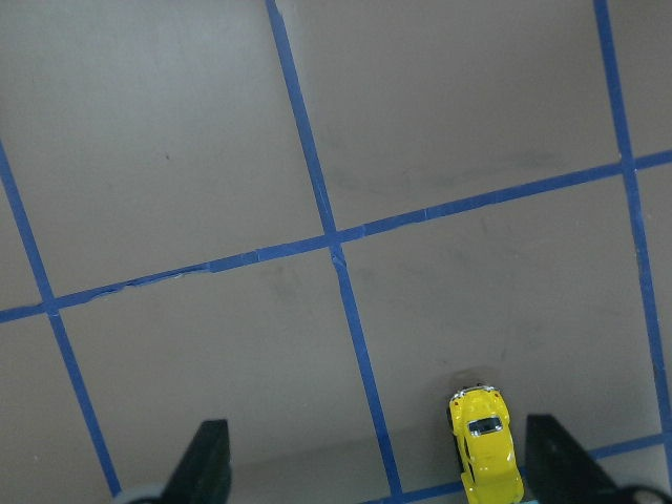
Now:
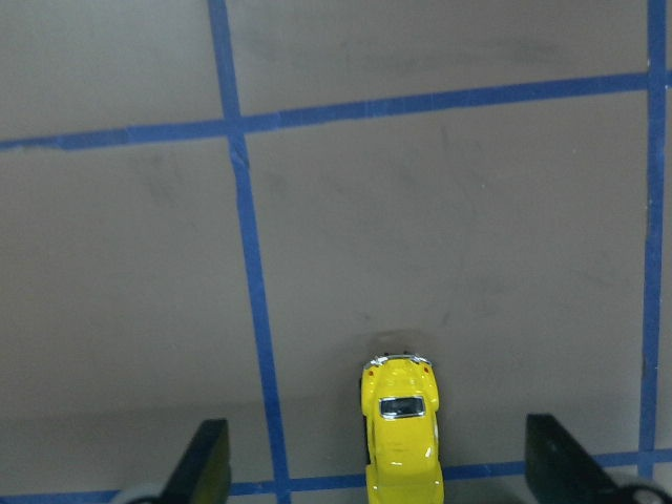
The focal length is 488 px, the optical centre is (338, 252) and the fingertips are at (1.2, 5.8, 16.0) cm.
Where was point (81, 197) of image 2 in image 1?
[227, 305]
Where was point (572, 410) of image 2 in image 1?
[606, 408]
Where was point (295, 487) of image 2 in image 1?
[408, 499]
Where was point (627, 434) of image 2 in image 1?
[651, 421]
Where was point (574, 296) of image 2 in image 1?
[594, 325]
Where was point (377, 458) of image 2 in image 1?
[473, 466]
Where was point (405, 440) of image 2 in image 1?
[491, 449]
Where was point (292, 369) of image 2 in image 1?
[395, 408]
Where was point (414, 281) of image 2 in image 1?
[476, 331]
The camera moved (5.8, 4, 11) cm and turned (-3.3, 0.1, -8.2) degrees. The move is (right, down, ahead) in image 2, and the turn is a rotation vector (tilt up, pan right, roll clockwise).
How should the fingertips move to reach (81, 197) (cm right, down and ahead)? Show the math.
In image 1: (227, 305)
Lens distortion: small
Without the rotation = (227, 305) rotated by (3.3, -0.1, 8.2) degrees = (222, 260)
Disparity in x = 222 − 81 = 141 px
Pixels from centre = 222 − 338 = -116 px
Depth = (focal length × move right − pixels from centre × move ahead) ÷ disparity = (488 × 5.8 − (-116) × 11) ÷ 141 = (2830.4 − (-1276)) ÷ 141 = 4106.4 ÷ 141 = 29.1 cm
Right of the camera = (x − centre x) × depth ÷ focal length = (81 − 338) × 29.1 ÷ 488 = -15.3 cm
Down from the camera = (y − centre y) × depth ÷ focal length = (197 − 252) × 29.1 ÷ 488 = -3.3 cm
From the fingertips = (right, down, depth) − fingertips = (-15.3, -3.3, 29.1) − (1.2, 5.8, 16.0) = (-16.5, -9.1, 13.1) cm
Between the fingers? no
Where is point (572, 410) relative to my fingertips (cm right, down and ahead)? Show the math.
In image 1: (606, 408)
Lens distortion: small
Without the rotation = (606, 408) rotated by (3.3, -0.1, 8.2) degrees = (577, 413)
Disparity in x = 577 − 572 = 5 px, too small to triangulate
Depth ≈ 31.1 cm
Right of the camera = (x − centre x) × depth ÷ focal length = (572 − 338) × 31.1 ÷ 488 = 14.9 cm
Down from the camera = (y − centre y) × depth ÷ focal length = (410 − 252) × 31.1 ÷ 488 = 10.1 cm
From the fingertips = (right, down, depth) − fingertips = (14.9, 10.1, 31.1) − (1.2, 5.8, 16.0) = (13.7, 4.3, 15.1) cm
Between the fingers? no
